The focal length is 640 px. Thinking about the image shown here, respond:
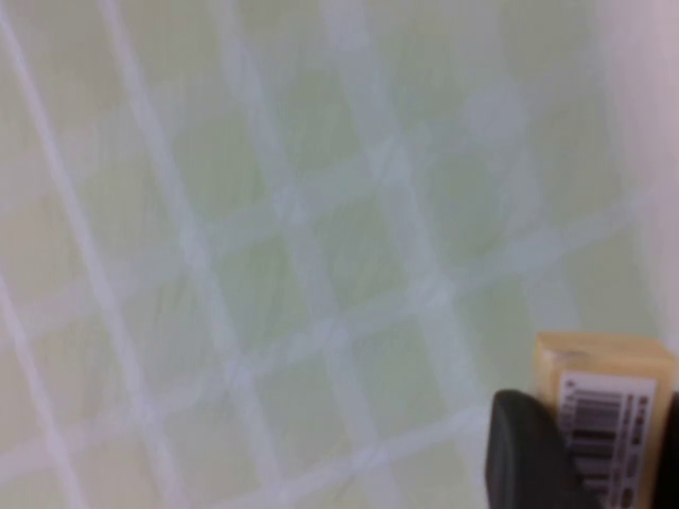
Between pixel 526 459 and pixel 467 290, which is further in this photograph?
pixel 467 290

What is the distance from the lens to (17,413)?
0.29 meters

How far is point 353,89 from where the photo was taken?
0.28m

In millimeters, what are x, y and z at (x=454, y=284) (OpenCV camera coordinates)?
(50, 7, 275)

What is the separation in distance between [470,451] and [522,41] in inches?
6.91

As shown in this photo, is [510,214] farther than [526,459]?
Yes

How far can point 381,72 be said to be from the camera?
27.8 cm

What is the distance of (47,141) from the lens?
28.7cm

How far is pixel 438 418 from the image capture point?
27.7 cm

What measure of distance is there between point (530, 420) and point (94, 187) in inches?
9.31

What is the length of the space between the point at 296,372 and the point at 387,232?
0.07 meters

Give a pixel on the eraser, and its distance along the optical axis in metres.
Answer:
(599,407), 0.109 metres

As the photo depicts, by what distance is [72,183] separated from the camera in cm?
28.6

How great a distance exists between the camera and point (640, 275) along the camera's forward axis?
272mm

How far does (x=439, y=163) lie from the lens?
275 mm

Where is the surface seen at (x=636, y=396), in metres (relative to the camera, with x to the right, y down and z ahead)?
(0.050, 0.021, 0.109)

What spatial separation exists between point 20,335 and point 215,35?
158mm
